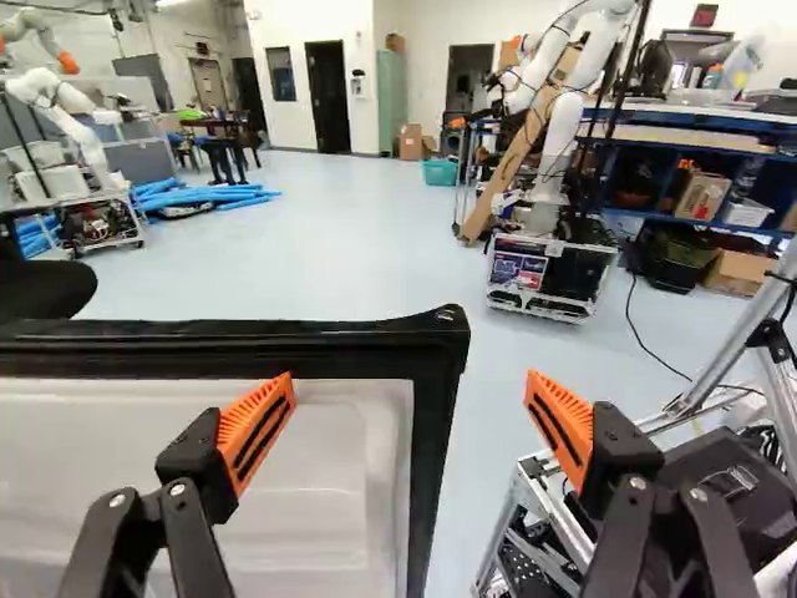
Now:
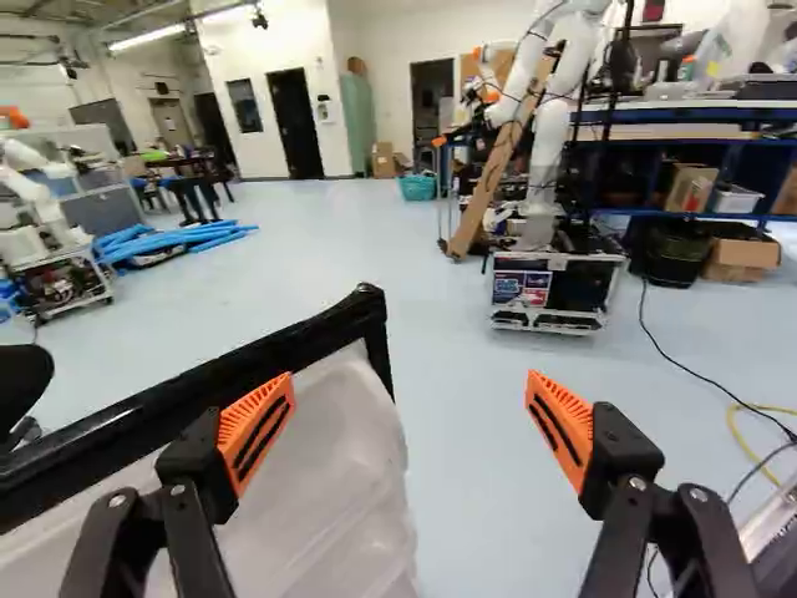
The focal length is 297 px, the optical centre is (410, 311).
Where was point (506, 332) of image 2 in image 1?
[500, 311]
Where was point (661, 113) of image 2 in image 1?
[680, 118]
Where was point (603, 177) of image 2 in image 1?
[619, 177]
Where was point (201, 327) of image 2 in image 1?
[221, 276]
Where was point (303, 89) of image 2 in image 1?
[339, 62]
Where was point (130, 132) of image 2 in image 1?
[168, 89]
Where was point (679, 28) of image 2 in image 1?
[728, 36]
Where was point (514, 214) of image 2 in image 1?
[521, 201]
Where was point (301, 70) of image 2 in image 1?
[340, 42]
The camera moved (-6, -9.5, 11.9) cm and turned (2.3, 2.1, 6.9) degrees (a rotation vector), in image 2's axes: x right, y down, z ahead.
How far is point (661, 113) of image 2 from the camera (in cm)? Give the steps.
Same point in image 1: (680, 118)
Lens distortion: too large to triangulate
Depth by eye ≈ 157.7 cm
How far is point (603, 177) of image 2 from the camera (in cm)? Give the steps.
Same point in image 1: (619, 177)
Lens distortion: small
With the camera's turn undone = (619, 177) rotated by (-2.3, -2.1, -6.9) degrees = (584, 172)
Parallax in x = 584 - 603 = -19 px
Pixels from centre = 584 - 410 = 174 px
Depth = (focal length × move right - pixels from centre × move ahead) / parallax = (297 × (-6) - 174 × 11.9) / (-19) = (-1782 - 2070.6) / (-19) = -3852.6 / (-19) = 202.8 cm
